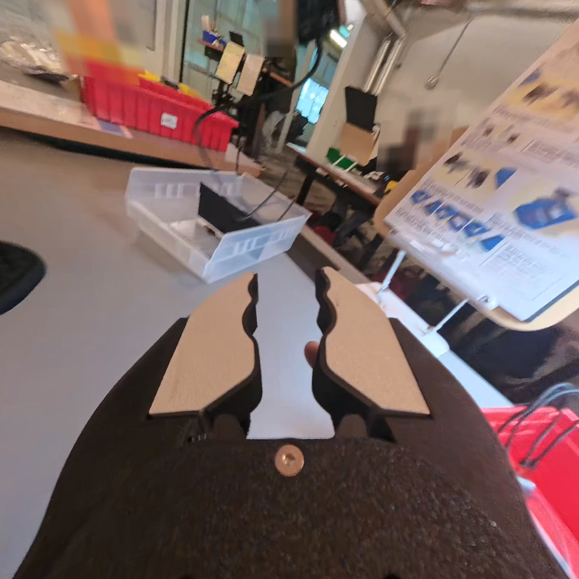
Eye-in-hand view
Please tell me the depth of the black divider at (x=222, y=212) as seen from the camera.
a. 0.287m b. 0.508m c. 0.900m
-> b. 0.508m
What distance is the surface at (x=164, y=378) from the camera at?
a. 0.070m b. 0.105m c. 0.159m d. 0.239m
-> a. 0.070m
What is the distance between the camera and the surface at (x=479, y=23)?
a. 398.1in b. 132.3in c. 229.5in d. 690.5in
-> b. 132.3in
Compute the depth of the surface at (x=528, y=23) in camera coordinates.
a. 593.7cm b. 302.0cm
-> b. 302.0cm
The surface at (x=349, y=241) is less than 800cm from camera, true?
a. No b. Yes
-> b. Yes
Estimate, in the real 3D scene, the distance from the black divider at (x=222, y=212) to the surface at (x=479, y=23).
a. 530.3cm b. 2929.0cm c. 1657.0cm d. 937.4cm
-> a. 530.3cm
